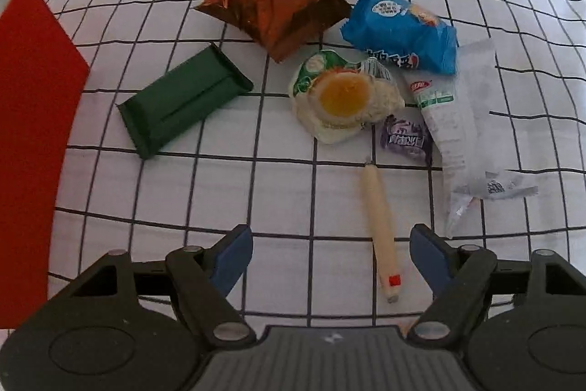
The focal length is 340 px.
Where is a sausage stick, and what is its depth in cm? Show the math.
Position in the image: (379, 226)
Edge pixels: (367, 164), (396, 301)
Span in the image = sqrt((396 - 367)^2 + (301 - 164)^2) = 140 px
True span ≈ 8.6 cm
Depth = focal length * true span / span in the image = 340 * 8.6 / 140 = 20.9 cm
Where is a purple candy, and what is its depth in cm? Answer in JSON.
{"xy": [405, 136], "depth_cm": 21.8}
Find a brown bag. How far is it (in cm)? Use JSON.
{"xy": [276, 8], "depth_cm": 20.4}
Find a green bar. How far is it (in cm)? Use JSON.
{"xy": [184, 99], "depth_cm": 21.1}
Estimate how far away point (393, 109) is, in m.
0.209
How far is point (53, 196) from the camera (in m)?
0.180
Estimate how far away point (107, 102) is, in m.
0.215
